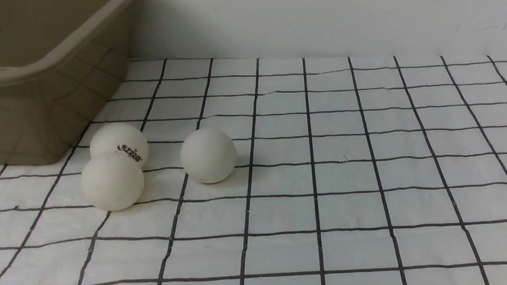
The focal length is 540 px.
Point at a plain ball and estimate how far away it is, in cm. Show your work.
Pixel: (112, 181)
Opposite edges: (91, 160), (134, 203)
Span in pixels = sqrt((134 - 91)^2 + (203 - 160)^2) = 61 px
Actual span: about 3.9 cm
Depth = focal length * actual span / span in pixels = 540 * 3.9 / 61 = 34.5 cm
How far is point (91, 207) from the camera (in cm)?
37.4
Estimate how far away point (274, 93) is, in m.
0.51
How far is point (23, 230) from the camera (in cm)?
35.6
